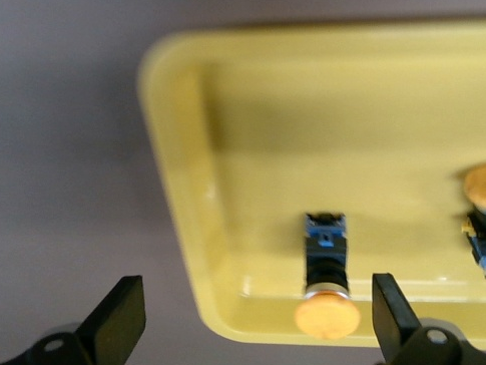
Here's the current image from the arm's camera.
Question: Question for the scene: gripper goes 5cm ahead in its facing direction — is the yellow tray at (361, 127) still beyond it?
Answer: Yes

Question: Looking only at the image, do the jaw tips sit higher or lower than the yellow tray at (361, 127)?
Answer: Lower

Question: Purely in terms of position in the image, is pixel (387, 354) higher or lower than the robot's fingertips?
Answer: Lower

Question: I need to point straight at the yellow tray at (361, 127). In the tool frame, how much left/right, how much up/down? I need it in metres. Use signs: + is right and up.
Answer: +0.060, +0.058

